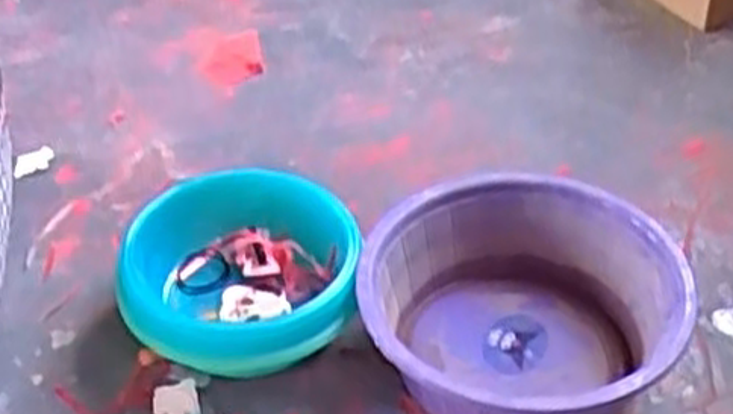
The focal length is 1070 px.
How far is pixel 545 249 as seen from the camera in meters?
1.083

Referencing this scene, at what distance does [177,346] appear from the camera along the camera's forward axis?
0.967m

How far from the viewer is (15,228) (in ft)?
3.970

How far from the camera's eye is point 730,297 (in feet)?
3.622

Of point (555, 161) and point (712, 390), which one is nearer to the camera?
point (712, 390)

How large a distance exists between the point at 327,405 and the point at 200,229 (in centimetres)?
22.1

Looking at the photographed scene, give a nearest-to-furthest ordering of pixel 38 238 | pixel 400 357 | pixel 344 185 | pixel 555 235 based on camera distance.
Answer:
pixel 400 357
pixel 555 235
pixel 38 238
pixel 344 185

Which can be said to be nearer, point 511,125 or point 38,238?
point 38,238

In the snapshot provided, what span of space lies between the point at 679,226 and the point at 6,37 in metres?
1.141

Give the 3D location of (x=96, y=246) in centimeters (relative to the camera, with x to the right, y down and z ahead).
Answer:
(-30.6, 4.5, 120.0)

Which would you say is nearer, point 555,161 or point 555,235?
point 555,235

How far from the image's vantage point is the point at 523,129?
1342mm

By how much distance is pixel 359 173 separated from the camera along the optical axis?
4.399 ft

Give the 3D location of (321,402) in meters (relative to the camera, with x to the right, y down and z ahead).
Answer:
(-0.042, 0.184, 1.007)

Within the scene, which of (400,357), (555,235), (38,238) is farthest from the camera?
(38,238)

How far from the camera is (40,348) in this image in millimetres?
1100

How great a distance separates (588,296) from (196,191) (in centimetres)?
40.2

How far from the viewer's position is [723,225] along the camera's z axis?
1187mm

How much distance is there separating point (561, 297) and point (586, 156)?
325 mm

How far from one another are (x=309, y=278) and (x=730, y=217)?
472 mm

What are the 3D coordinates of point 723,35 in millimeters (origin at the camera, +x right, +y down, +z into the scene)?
(462, -222, 1431)

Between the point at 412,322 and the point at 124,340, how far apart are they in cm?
28.8

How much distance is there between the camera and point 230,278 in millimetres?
1101
